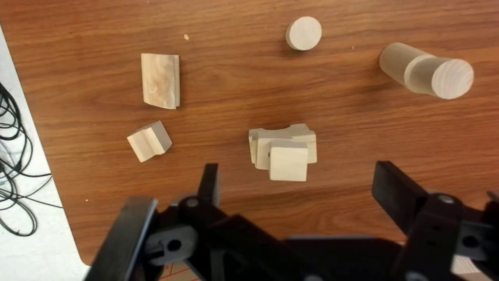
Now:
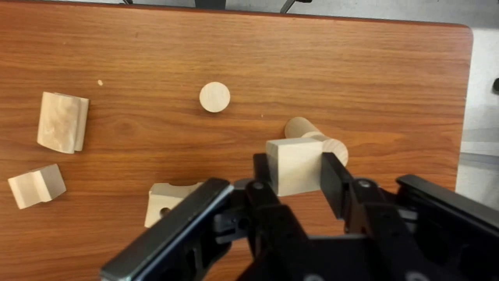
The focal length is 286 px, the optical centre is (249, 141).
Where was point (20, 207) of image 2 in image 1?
[140, 160]
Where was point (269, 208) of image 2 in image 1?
on the gripper
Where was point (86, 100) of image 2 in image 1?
[177, 56]
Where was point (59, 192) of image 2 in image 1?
[167, 146]
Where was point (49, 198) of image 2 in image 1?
[163, 151]
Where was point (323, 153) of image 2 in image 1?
moved
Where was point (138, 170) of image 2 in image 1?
[232, 119]
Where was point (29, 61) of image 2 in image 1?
[121, 25]
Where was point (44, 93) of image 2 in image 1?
[142, 55]
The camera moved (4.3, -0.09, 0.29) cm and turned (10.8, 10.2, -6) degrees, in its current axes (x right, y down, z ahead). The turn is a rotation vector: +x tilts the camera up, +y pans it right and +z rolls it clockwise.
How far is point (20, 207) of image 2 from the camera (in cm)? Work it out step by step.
Match in image 1: (140, 160)
Lens distortion: small
Corrected for the turn = (140, 160) rotated by (-10.8, -10.2, 6) degrees = (68, 204)
Disparity in x = 68 − 20 = 48 px
Pixels from centre = 68 − 249 = -181 px
Depth = (focal length × move right − pixels from centre × move ahead) ÷ disparity = (286 × 4.3 − (-181) × 0.29) ÷ 48 = (1229.8 − (-52.49)) ÷ 48 = 1282.29 ÷ 48 = 26.7 cm
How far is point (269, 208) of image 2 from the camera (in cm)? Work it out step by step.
Match in image 1: it moves with the camera, so can't triangulate
Depth ≈ 10.2 cm
